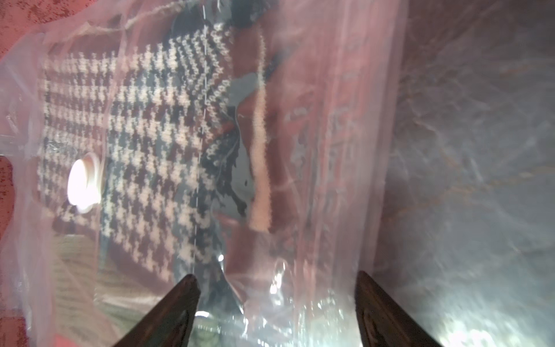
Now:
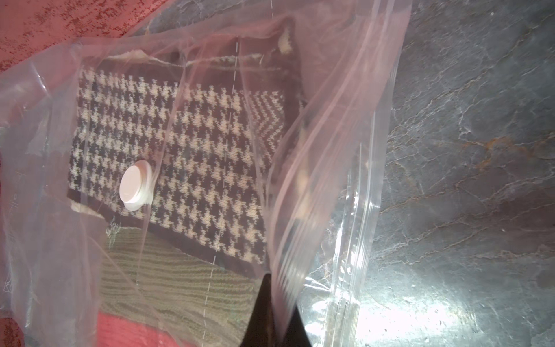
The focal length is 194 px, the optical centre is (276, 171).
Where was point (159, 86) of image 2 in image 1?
[98, 60]
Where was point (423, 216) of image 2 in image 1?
[480, 225]
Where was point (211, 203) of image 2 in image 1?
[144, 205]
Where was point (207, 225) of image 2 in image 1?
[141, 235]
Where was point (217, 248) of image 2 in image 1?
[150, 268]
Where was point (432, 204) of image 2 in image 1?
[501, 201]
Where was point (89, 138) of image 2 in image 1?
[49, 135]
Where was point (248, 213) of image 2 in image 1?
[180, 220]
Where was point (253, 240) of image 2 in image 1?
[193, 259]
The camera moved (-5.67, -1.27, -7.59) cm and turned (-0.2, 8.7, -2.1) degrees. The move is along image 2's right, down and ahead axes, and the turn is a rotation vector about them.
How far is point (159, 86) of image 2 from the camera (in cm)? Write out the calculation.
Match in image 1: (98, 60)
Lens distortion: small, but non-square pixels can throw off triangulation
Estimated depth ≈ 24.0 cm
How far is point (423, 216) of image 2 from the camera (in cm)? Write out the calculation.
Match in image 1: (480, 225)
Lens distortion: small
Corrected for the turn = (480, 225) rotated by (0.2, -8.7, 2.1) degrees = (424, 223)
Disparity in y = 223 − 216 = 7 px, too small to triangulate
Estimated depth ≈ 17.4 cm
